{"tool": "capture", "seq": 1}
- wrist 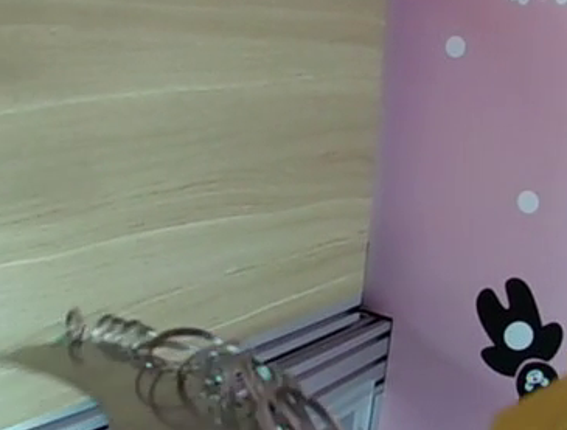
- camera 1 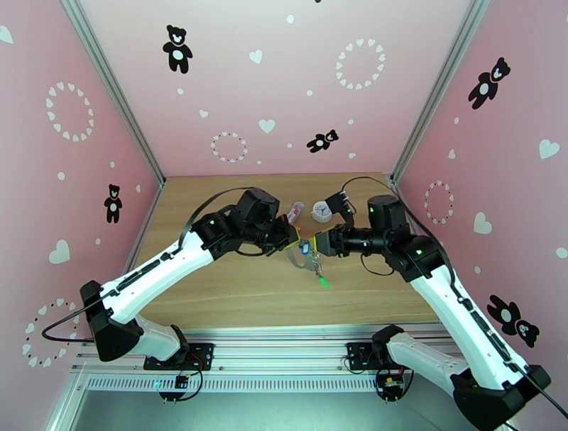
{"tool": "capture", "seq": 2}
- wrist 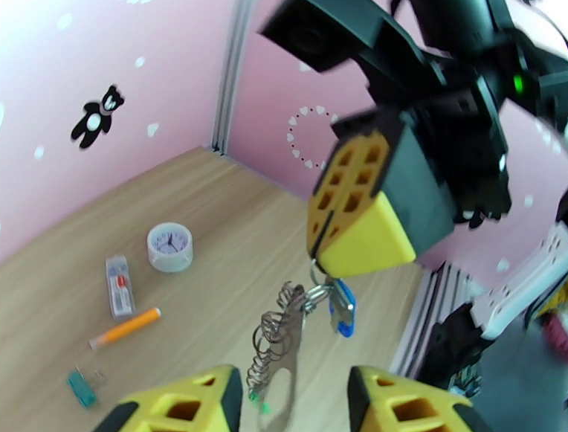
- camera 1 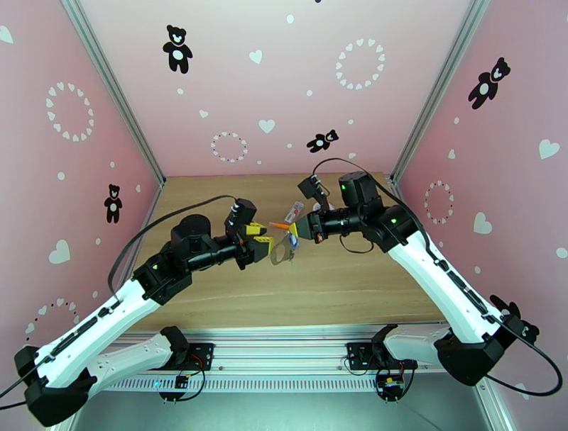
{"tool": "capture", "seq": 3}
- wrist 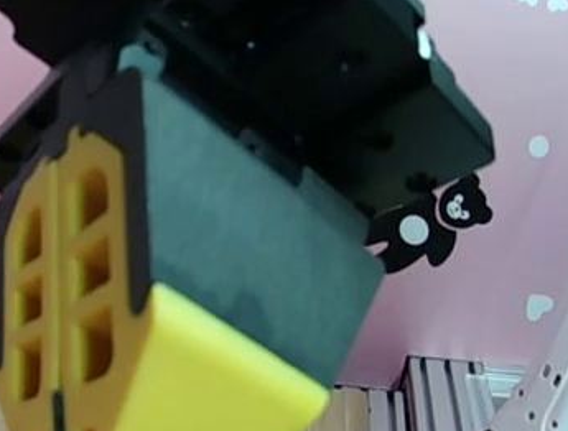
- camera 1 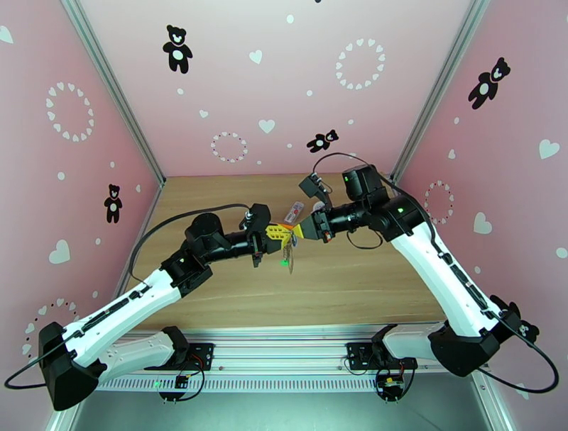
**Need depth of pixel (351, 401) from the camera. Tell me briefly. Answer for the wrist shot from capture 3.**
Its depth is about 26.9 in.

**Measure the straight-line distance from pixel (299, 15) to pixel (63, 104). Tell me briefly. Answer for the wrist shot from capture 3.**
Roughly 1.8 in.

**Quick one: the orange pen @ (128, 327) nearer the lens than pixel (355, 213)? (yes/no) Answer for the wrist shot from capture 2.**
No.

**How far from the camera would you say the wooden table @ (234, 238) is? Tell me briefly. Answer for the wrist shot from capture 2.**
24.5 in, roughly.

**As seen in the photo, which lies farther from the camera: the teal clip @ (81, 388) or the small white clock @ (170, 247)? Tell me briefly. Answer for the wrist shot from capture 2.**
I think the small white clock.

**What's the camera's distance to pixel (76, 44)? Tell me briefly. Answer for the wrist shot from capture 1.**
Close to 13.8 in.

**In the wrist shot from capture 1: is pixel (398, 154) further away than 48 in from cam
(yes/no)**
No.

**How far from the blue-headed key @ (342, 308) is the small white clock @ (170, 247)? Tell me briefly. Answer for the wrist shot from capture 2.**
Around 18.0 in.

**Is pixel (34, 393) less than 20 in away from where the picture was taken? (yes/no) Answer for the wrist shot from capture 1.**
Yes.

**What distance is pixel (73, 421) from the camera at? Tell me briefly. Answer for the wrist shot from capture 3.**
Roughly 3.7 in.

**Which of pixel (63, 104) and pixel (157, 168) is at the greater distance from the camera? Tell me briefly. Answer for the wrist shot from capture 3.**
Pixel (63, 104) is deeper.

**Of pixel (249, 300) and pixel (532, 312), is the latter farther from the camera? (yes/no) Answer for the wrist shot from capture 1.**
Yes.

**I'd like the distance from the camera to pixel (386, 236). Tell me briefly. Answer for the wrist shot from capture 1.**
That's 28.7 in.

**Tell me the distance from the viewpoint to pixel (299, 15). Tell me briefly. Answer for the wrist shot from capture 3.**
4.6 in.

